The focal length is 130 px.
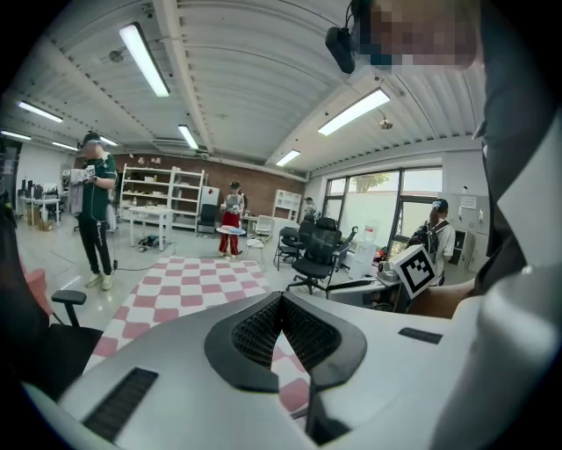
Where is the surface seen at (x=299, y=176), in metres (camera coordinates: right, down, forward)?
(0.784, -1.997, 5.083)

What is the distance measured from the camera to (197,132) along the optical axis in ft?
9.308

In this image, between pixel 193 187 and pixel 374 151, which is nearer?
pixel 374 151

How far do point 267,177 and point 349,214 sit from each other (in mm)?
3241

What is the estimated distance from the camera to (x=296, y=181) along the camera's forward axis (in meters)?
5.248

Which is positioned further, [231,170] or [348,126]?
[231,170]

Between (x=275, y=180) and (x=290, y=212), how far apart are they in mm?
1376

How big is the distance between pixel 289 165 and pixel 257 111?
2724mm

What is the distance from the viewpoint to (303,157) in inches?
149.98

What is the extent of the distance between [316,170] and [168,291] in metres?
4.989

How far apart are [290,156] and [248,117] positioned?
1.353 meters

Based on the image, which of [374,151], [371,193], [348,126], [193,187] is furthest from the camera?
[193,187]

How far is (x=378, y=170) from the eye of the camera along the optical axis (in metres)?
2.644

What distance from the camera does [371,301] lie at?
174 mm

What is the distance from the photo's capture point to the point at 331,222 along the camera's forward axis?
2.025m

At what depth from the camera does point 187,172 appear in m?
3.587

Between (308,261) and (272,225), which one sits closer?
(308,261)

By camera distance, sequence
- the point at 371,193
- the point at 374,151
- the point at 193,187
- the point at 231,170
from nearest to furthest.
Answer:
the point at 374,151 → the point at 371,193 → the point at 193,187 → the point at 231,170

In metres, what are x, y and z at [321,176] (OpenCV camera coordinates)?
(1.426, -1.714, 4.283)

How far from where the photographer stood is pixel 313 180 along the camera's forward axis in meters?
4.758

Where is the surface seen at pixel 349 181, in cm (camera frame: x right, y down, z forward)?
(206.8, -134.4, 362.1)

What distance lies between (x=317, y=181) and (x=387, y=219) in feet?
8.829

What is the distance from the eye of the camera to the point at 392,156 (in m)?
2.052
